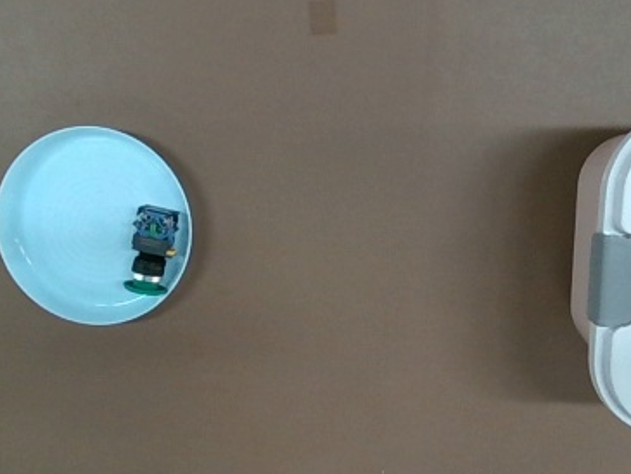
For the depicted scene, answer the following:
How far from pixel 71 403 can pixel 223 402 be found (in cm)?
15.2

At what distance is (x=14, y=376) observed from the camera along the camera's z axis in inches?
25.80

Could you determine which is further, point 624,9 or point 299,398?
point 299,398

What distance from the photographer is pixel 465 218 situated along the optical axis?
611mm

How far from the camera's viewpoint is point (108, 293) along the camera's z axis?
25.01 inches

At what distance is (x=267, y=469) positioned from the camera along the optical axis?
0.661 meters

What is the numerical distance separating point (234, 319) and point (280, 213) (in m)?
0.111

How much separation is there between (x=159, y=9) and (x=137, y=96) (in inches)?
3.09

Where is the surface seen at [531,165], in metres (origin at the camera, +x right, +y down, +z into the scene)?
(0.193, -0.064, 0.600)

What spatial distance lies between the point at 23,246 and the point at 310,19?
13.37 inches

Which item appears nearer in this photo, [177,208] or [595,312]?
[595,312]

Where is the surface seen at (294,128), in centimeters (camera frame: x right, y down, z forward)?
(-1.9, -9.7, 60.3)

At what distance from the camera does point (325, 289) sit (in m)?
0.627

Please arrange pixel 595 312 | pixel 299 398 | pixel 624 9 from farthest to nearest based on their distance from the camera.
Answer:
pixel 299 398, pixel 624 9, pixel 595 312

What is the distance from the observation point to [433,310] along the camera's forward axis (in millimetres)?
627

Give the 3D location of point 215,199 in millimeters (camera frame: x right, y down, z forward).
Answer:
(-92, -34, 617)

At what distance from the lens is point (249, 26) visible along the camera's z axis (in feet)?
1.932

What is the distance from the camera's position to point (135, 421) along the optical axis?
65.8 centimetres

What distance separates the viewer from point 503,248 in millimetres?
614

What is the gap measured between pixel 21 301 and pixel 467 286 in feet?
1.395

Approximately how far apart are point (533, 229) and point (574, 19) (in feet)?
0.606

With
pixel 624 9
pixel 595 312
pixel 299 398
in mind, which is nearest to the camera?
pixel 595 312
